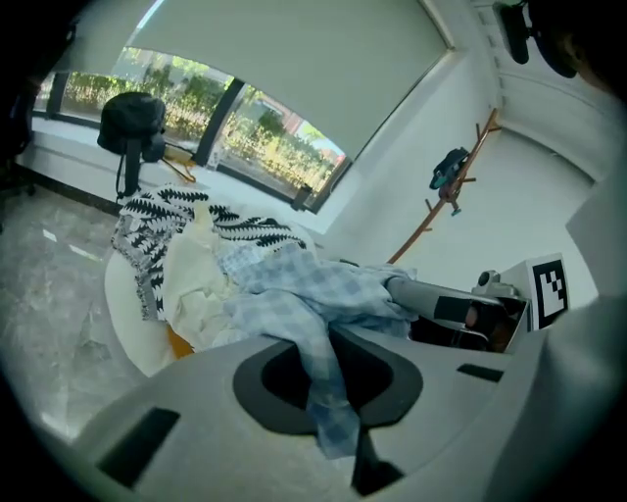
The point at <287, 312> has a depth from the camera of 96 mm.
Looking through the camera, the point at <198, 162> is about 657 mm away.
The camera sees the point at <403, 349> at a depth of 66 mm.
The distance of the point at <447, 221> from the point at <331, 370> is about 1782 mm.
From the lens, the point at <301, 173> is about 1029 mm away.
